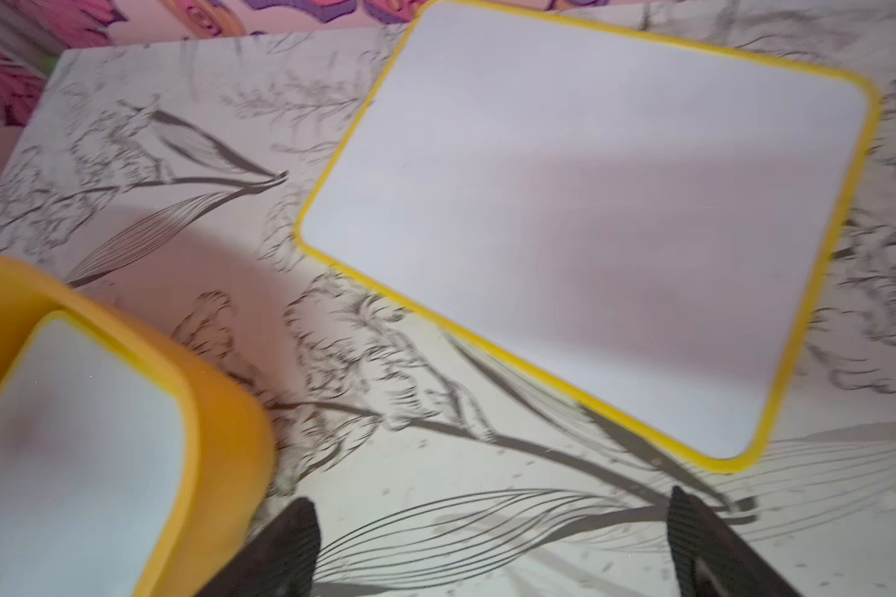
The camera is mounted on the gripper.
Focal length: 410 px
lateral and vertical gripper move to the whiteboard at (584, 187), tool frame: right: 5.3 cm, then up: 3.0 cm
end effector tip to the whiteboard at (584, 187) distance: 19.3 cm
